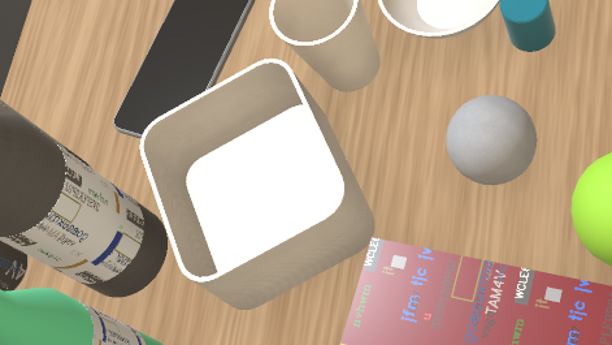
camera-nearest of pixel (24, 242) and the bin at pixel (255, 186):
pixel (24, 242)
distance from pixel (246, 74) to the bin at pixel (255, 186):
10 cm
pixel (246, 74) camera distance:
75 cm
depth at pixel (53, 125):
89 cm
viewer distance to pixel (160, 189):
74 cm
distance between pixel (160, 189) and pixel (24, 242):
11 cm
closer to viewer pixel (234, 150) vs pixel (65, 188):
pixel (65, 188)
